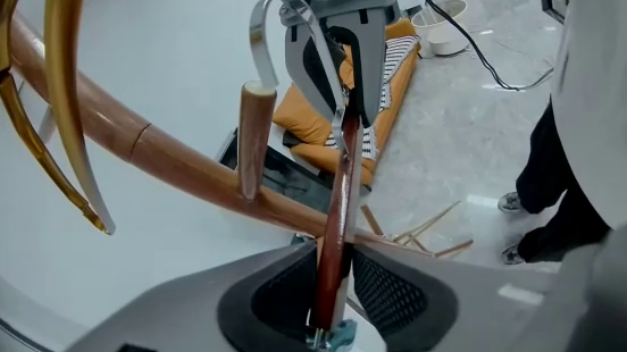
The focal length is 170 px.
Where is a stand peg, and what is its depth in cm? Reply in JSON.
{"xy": [257, 135], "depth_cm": 8.4}
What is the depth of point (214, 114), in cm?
110.8
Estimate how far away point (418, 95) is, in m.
1.541
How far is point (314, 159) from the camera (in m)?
1.360
